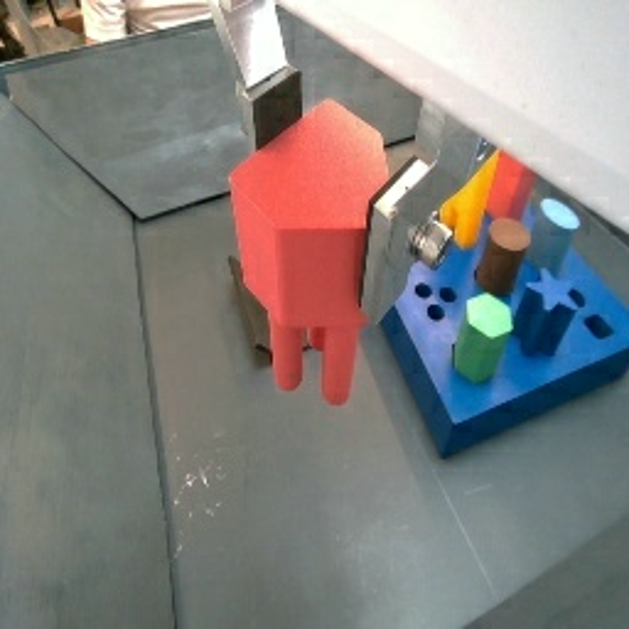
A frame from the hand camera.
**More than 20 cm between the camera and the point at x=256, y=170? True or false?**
False

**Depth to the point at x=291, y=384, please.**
~19 cm

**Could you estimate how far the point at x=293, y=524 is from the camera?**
~35 cm

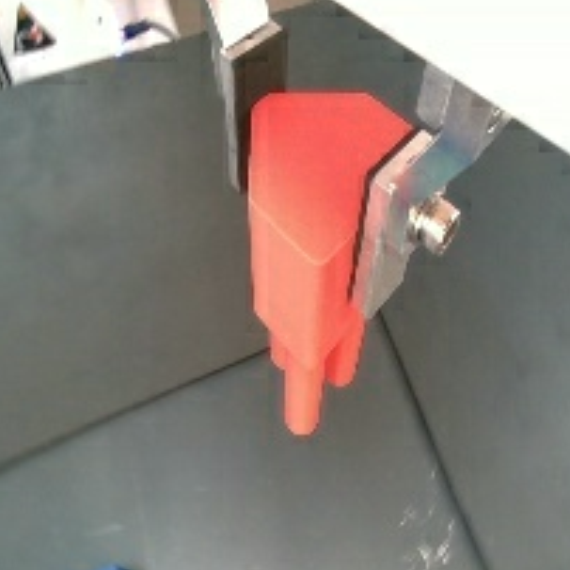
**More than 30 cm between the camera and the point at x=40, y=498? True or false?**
True

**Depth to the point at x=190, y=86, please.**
~35 cm

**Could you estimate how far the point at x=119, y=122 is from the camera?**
~34 cm

